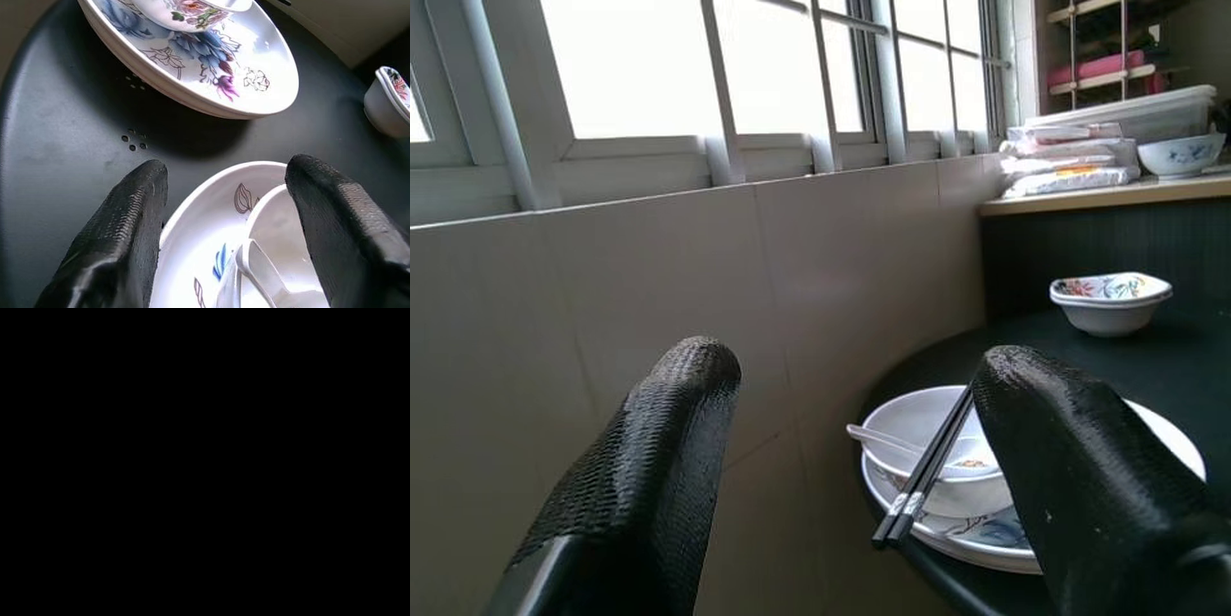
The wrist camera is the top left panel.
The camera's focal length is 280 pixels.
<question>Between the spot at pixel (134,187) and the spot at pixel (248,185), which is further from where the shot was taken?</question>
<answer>The spot at pixel (248,185).</answer>
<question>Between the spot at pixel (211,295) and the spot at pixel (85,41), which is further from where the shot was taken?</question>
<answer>The spot at pixel (85,41).</answer>
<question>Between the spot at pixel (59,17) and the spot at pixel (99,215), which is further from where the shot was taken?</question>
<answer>The spot at pixel (59,17).</answer>
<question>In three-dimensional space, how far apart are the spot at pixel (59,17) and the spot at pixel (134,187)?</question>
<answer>16.8 cm.</answer>
